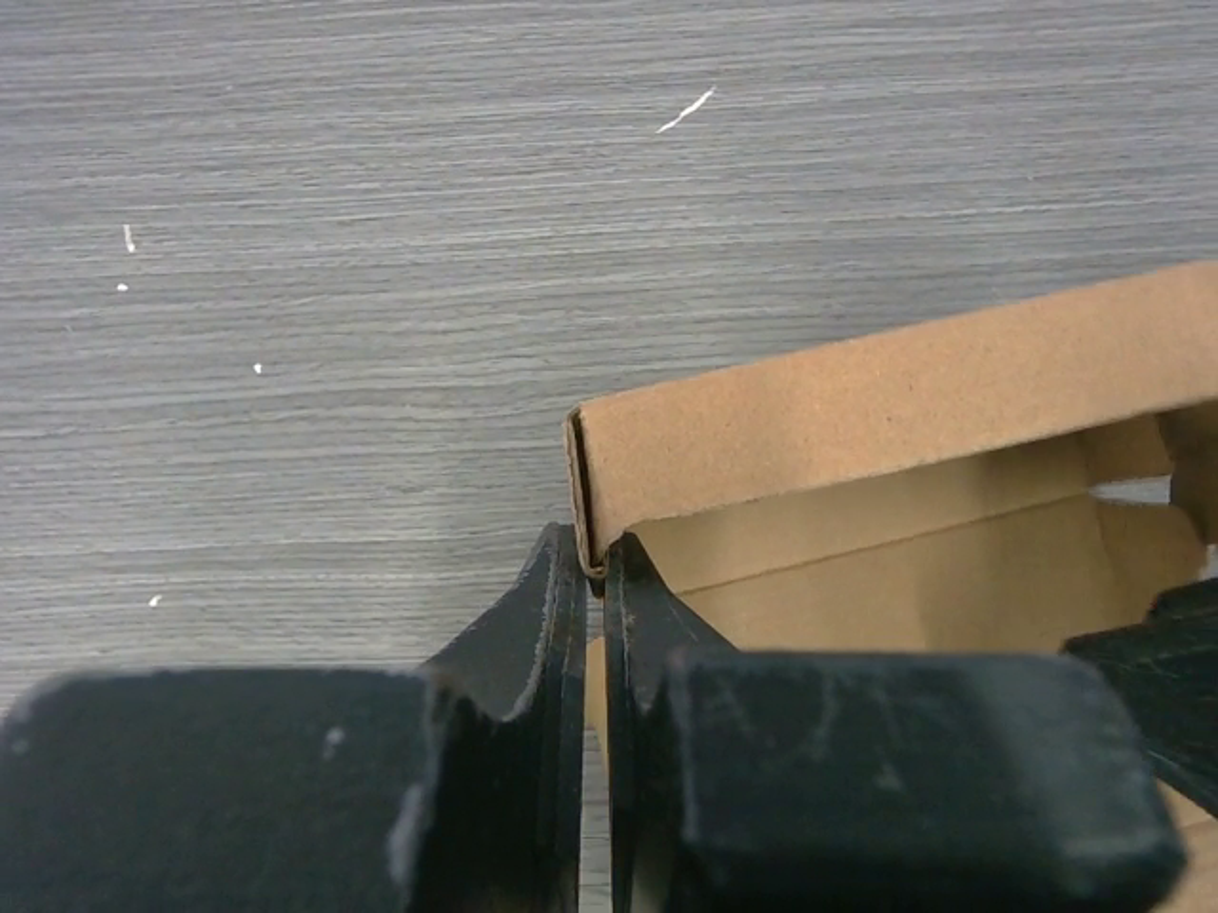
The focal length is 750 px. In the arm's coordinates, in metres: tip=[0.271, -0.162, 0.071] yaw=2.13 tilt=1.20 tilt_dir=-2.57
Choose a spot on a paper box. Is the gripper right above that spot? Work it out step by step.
Paper box: pixel (866, 409)
Where the gripper would land: (594, 551)
Offset right in the picture ≈ 0.042 m
Offset up in the picture ≈ 0.013 m
Picture right, in the arm's axes = (cos(yaw), sin(yaw)) = (cos(2.13), sin(2.13)) = (-0.531, 0.848)
Picture up, in the arm's axes = (-sin(yaw), cos(yaw)) = (-0.848, -0.531)
Move = offset right × picture right + offset up × picture up = 0.042 × (-0.531, 0.848) + 0.013 × (-0.848, -0.531) = (-0.033, 0.029) m
Goal = tip + move = (0.271, -0.162) + (-0.033, 0.029) = (0.238, -0.133) m
Length of the move = √((-0.033)² + 0.029²) = 0.044 m
Lined up (within 0.02 m)? 0.044 ≥ 0.02, so no
